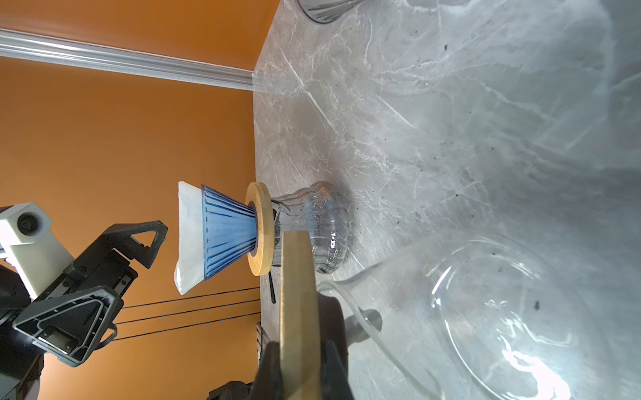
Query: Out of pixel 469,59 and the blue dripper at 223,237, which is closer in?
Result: pixel 469,59
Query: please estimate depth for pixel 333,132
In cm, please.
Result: 35.0 cm
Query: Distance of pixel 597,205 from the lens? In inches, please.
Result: 5.0 in
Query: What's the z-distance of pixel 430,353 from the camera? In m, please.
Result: 0.212 m
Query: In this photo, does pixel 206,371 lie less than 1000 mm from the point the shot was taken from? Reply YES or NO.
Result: YES
